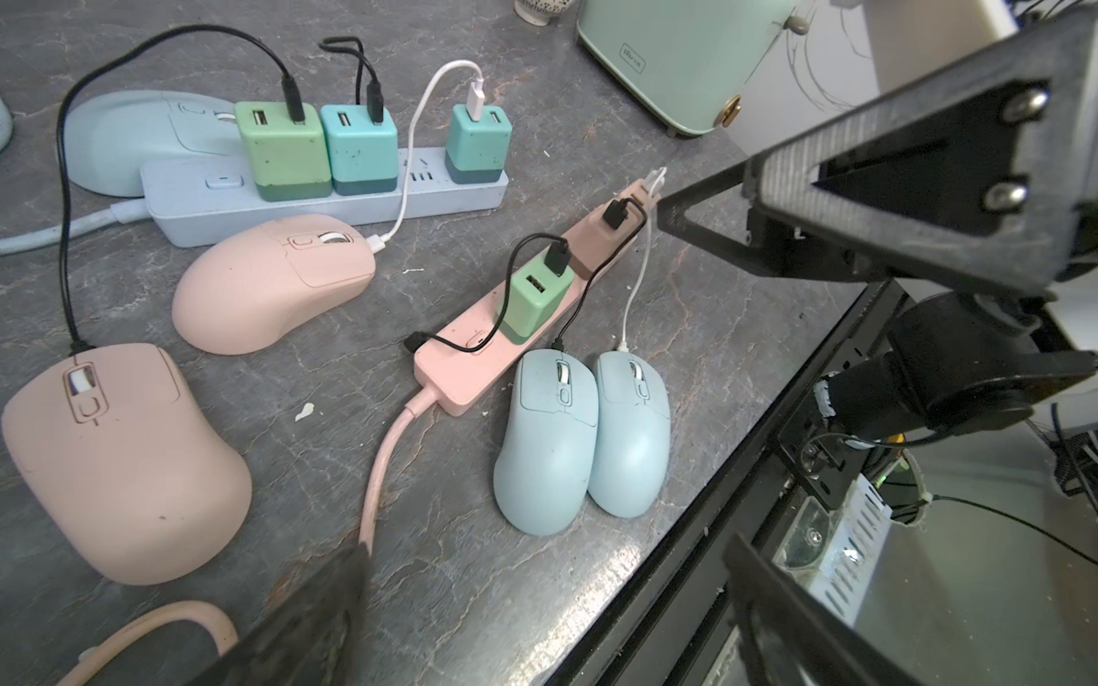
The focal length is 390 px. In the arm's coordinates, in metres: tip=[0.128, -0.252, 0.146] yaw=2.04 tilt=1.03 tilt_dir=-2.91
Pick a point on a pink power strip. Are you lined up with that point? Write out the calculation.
Pink power strip: pixel (455, 375)
Spot straight below the gripper: (449, 573)
Offset right in the image ~ -0.013 m
Offset up in the image ~ 0.098 m
Image right, in the arm's axes = (cos(yaw), sin(yaw)) = (cos(2.04), sin(2.04)) = (-0.452, 0.892)
Image up, in the arm's axes = (-sin(yaw), cos(yaw)) = (-0.892, -0.452)
Move = offset right * image right + offset up * image up = -0.013 * (-0.452, 0.892) + 0.098 * (-0.892, -0.452) = (-0.082, -0.056) m
Goal = tip + move = (0.128, -0.252) + (-0.082, -0.056) = (0.046, -0.308) m
Distance to move = sqrt((-0.082)**2 + (-0.056)**2) = 0.099 m
Lined up (within 0.02 m)? 0.099 >= 0.02, so no
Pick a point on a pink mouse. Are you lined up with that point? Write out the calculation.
Pink mouse: pixel (291, 267)
Spot straight below the gripper: (449, 573)
Offset right in the image ~ -0.112 m
Offset up in the image ~ 0.141 m
Image right, in the arm's axes = (cos(yaw), sin(yaw)) = (cos(2.04), sin(2.04)) = (-0.452, 0.892)
Image up, in the arm's axes = (-sin(yaw), cos(yaw)) = (-0.892, -0.452)
Move = offset right * image right + offset up * image up = -0.112 * (-0.452, 0.892) + 0.141 * (-0.892, -0.452) = (-0.075, -0.164) m
Goal = tip + move = (0.128, -0.252) + (-0.075, -0.164) = (0.053, -0.416) m
Distance to move = sqrt((-0.075)**2 + (-0.164)**2) = 0.180 m
Lined up (within 0.02 m)? 0.180 >= 0.02, so no
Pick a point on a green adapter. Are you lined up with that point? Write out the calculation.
Green adapter: pixel (287, 151)
Spot straight below the gripper: (449, 573)
Offset right in the image ~ -0.125 m
Offset up in the image ~ 0.193 m
Image right, in the arm's axes = (cos(yaw), sin(yaw)) = (cos(2.04), sin(2.04)) = (-0.452, 0.892)
Image up, in the arm's axes = (-sin(yaw), cos(yaw)) = (-0.892, -0.452)
Move = offset right * image right + offset up * image up = -0.125 * (-0.452, 0.892) + 0.193 * (-0.892, -0.452) = (-0.116, -0.199) m
Goal = tip + move = (0.128, -0.252) + (-0.116, -0.199) = (0.012, -0.451) m
Distance to move = sqrt((-0.116)**2 + (-0.199)**2) = 0.230 m
Lined up (within 0.02 m)? 0.230 >= 0.02, so no
